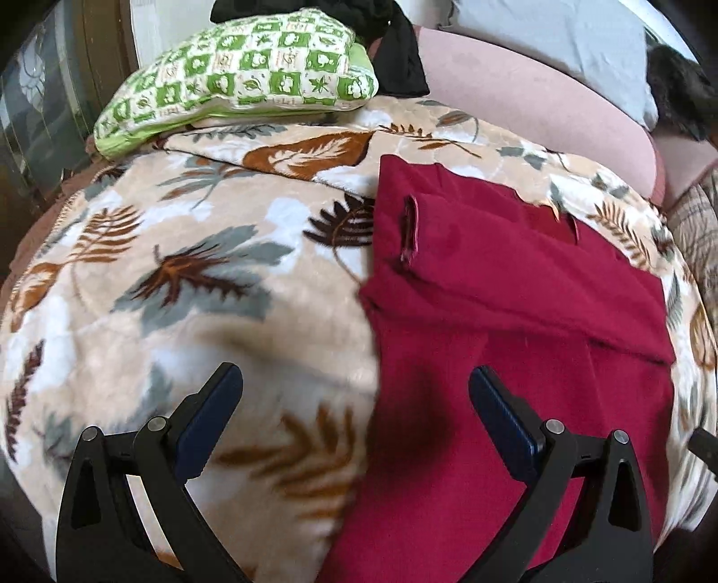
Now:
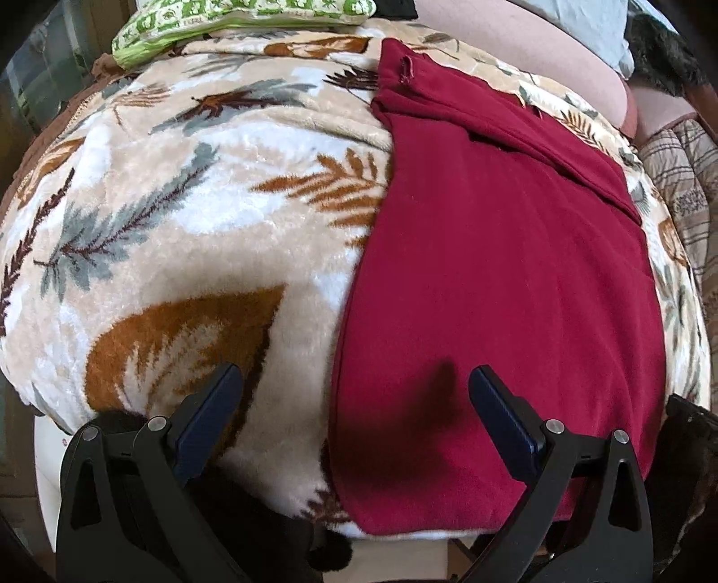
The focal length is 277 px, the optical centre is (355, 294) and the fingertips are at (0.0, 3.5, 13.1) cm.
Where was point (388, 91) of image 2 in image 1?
[384, 268]
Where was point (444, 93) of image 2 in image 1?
[459, 264]
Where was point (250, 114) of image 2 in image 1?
[202, 324]
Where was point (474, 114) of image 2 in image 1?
[497, 306]
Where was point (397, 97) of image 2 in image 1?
[393, 286]
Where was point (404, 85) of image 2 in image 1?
[405, 266]
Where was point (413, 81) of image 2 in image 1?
[417, 260]
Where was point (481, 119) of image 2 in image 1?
[506, 313]
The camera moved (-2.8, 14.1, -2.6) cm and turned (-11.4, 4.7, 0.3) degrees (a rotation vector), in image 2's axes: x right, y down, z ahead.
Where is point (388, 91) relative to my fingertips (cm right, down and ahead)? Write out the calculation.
Same point in image 1: (384, 268)
Lens distortion: too large to triangulate
Estimated depth ~ 21.3 cm
Right of the camera ~ 3.2 cm
Down from the camera ~ -19.6 cm
Offset = (right, down, depth) - fingertips = (3.2, -19.6, 21.3) - (0.0, 3.5, 13.1) = (3.2, -23.1, 8.2) cm
Is that point where the fingertips would close? no
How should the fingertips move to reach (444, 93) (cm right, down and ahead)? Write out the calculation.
Same point in image 1: (459, 264)
Lens distortion: too large to triangulate
Estimated depth ~ 20.6 cm
Right of the camera ~ 8.6 cm
Down from the camera ~ -19.5 cm
Offset = (right, down, depth) - fingertips = (8.6, -19.5, 20.6) - (0.0, 3.5, 13.1) = (8.6, -23.0, 7.5) cm
Is that point where the fingertips would close? no
